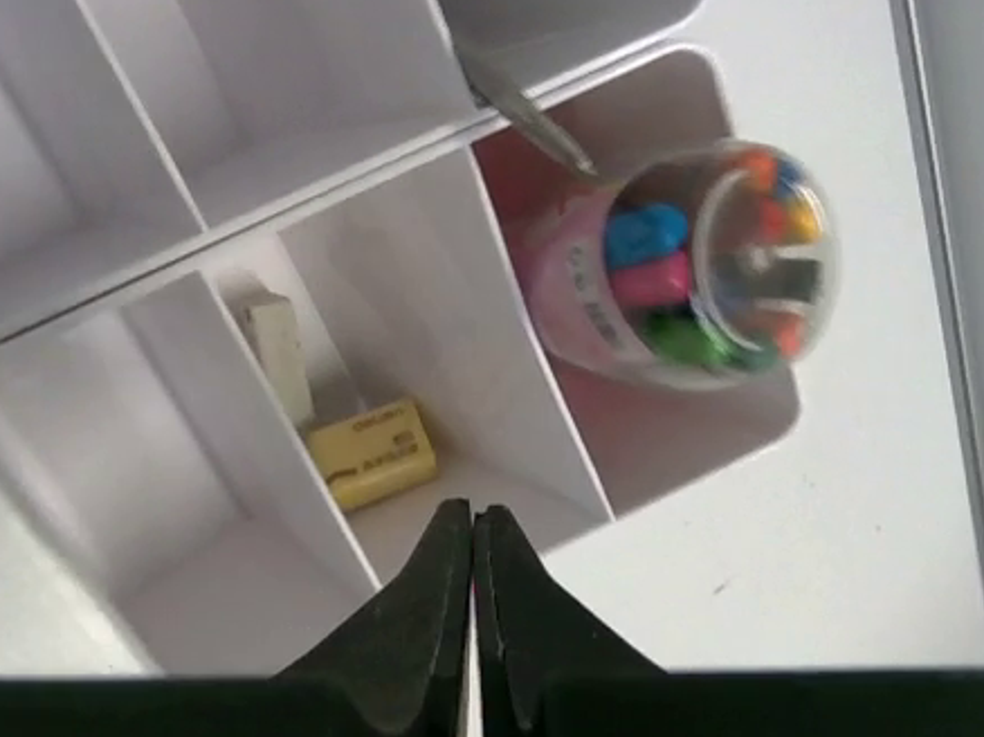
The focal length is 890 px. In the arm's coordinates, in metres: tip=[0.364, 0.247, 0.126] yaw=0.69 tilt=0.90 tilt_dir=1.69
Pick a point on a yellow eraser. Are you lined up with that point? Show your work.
Yellow eraser: pixel (374, 455)
Where the gripper would land if it went straight down: (227, 416)
Gap right in the picture ≈ 0.029 m
Gap up in the picture ≈ -0.010 m
Picture right, in the arm's axes = (cos(yaw), sin(yaw)) = (cos(0.69), sin(0.69)) = (0.771, 0.637)
Picture up, in the arm's axes = (-sin(yaw), cos(yaw)) = (-0.637, 0.771)
Move = gap right × picture right + gap up × picture up = 0.029 × (0.771, 0.637) + (-0.010) × (-0.637, 0.771) = (0.029, 0.011) m
New position = tip + move = (0.364, 0.247) + (0.029, 0.011) = (0.393, 0.258) m
Distance to move = √(0.029² + 0.011²) = 0.031 m
Lined up (within 0.02 m)? 0.031 ≥ 0.02, so no
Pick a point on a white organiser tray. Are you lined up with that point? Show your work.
White organiser tray: pixel (104, 86)
Where the gripper would land if it went straight down: (227, 416)
Gap right in the picture ≈ -0.043 m
Gap up in the picture ≈ 0.074 m
Picture right, in the arm's axes = (cos(yaw), sin(yaw)) = (cos(0.69), sin(0.69)) = (0.771, 0.637)
Picture up, in the arm's axes = (-sin(yaw), cos(yaw)) = (-0.637, 0.771)
Move = gap right × picture right + gap up × picture up = -0.043 × (0.771, 0.637) + 0.074 × (-0.637, 0.771) = (-0.080, 0.030) m
New position = tip + move = (0.364, 0.247) + (-0.080, 0.030) = (0.284, 0.277) m
Distance to move = √((-0.080)² + 0.030²) = 0.085 m
Lined up (within 0.02 m)? 0.085 ≥ 0.02, so no
